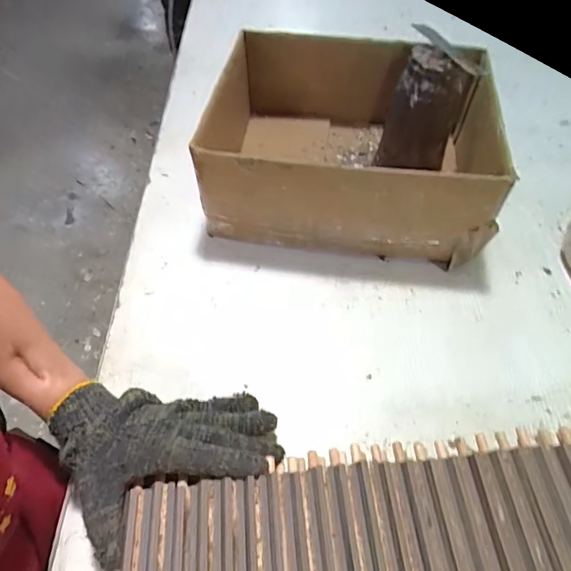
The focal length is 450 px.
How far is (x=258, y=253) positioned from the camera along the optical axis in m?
0.53

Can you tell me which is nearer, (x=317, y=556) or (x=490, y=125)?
(x=317, y=556)

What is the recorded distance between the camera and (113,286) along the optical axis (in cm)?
152.8

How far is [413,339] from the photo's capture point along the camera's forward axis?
1.543 ft

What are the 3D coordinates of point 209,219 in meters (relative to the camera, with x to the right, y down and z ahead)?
(-0.087, -0.075, 0.516)

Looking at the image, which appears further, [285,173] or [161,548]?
[285,173]

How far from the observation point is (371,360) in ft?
1.49

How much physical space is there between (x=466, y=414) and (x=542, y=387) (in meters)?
0.08

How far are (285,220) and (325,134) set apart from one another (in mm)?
214

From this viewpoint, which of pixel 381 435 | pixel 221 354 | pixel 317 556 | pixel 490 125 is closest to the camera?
pixel 317 556

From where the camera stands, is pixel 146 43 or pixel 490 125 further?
pixel 146 43

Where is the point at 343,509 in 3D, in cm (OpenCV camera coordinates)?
(4.3, 16.4, 33.3)

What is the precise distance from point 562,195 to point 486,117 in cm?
24.9

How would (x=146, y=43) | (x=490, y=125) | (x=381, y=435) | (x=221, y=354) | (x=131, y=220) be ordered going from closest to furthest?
(x=381, y=435) → (x=221, y=354) → (x=490, y=125) → (x=131, y=220) → (x=146, y=43)

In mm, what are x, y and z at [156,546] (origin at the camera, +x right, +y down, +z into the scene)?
(-91, 183, 318)

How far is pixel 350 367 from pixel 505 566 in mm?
196

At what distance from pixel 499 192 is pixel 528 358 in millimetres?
169

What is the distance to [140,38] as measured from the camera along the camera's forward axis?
1981 millimetres

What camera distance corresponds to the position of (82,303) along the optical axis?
58.79 inches

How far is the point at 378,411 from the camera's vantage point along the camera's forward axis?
425 mm

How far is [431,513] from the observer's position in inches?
13.05

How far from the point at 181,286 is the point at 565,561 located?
412 millimetres

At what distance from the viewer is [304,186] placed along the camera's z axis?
1.471 feet
